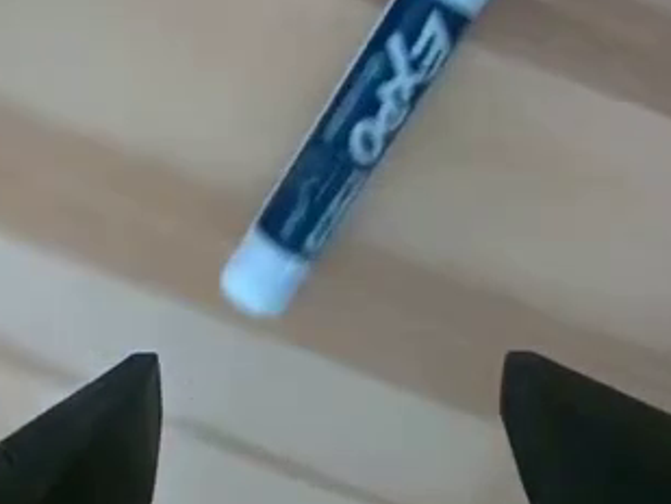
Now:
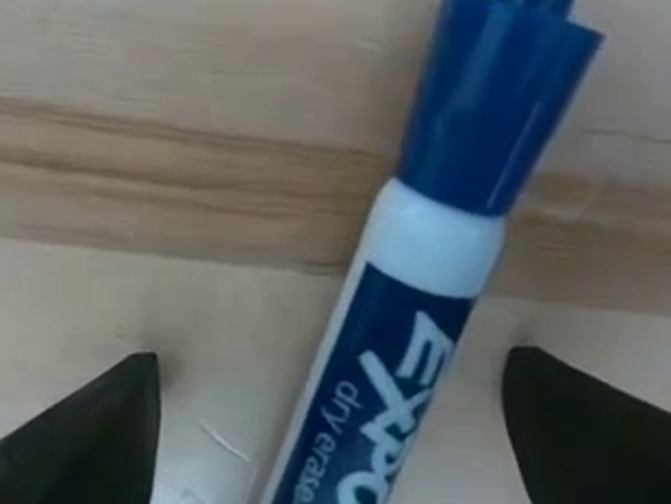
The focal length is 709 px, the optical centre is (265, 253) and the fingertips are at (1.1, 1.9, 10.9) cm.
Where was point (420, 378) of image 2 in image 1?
[423, 60]
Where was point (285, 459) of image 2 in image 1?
[323, 112]
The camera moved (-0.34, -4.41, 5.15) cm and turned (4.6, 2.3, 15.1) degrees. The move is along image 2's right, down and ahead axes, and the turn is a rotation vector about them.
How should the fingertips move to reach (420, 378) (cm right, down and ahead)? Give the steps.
Same point in image 1: (423, 60)
Lens distortion: small
Without the rotation = (423, 60) rotated by (-4.6, -2.3, -15.1) degrees = (344, 91)
Shift in y = 91 - 378 = -287 px
Pixels from centre = 91 - 253 = -162 px
Depth = (focal length × move down - pixels from centre × move ahead) / shift = (709 × (-4.41) - (-162) × 5.15) / (-287) = (-3126.69 - (-834.3)) / (-287) = -2292.39 / (-287) = 8.0 cm
Right of the camera = (x - centre x) × depth / focal length = (420 - 265) × 8.0 / 709 = 1.7 cm
Down from the camera = (y - centre y) × depth / focal length = (378 - 253) × 8.0 / 709 = 1.4 cm
From the fingertips = (right, down, depth) - fingertips = (1.7, 1.4, 8.0) - (1.1, 1.9, 10.9) = (0.6, -0.5, -2.9) cm
Between the fingers? maybe
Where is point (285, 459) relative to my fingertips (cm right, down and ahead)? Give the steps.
Same point in image 1: (323, 112)
Lens distortion: small
Without the rotation = (323, 112) rotated by (-4.6, -2.3, -15.1) degrees = (263, 164)
Shift in y = 164 - 459 = -295 px
Pixels from centre = 164 - 253 = -89 px
Depth = (focal length × move down - pixels from centre × move ahead) / shift = (709 × (-4.41) - (-89) × 5.15) / (-295) = (-3126.69 - (-458.35)) / (-295) = -2668.34 / (-295) = 9.0 cm
Right of the camera = (x - centre x) × depth / focal length = (285 - 265) × 9.0 / 709 = 0.3 cm
Down from the camera = (y - centre y) × depth / focal length = (459 - 253) × 9.0 / 709 = 2.6 cm
From the fingertips = (right, down, depth) - fingertips = (0.3, 2.6, 9.0) - (1.1, 1.9, 10.9) = (-0.8, 0.7, -1.9) cm
Between the fingers? yes
